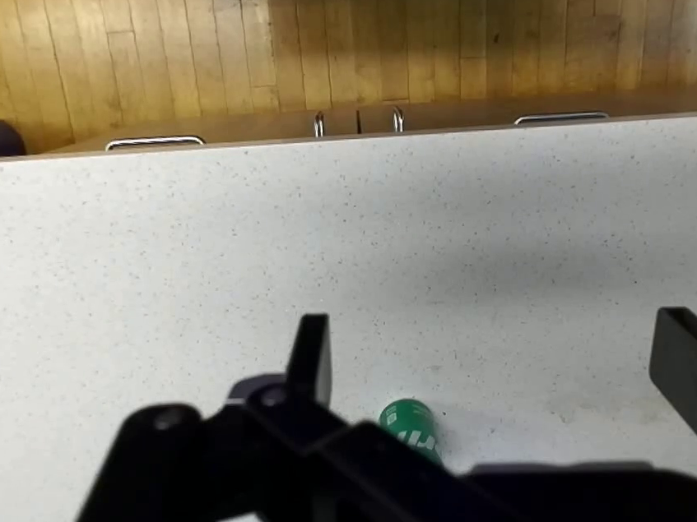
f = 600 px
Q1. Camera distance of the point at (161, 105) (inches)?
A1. 52.8 in

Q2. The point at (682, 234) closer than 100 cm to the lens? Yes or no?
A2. yes

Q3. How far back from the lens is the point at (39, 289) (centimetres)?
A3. 55.9 cm

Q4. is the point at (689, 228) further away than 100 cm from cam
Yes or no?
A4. no

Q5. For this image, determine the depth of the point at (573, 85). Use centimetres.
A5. 133.0 cm

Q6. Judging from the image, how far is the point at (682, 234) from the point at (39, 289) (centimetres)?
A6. 58.8 cm

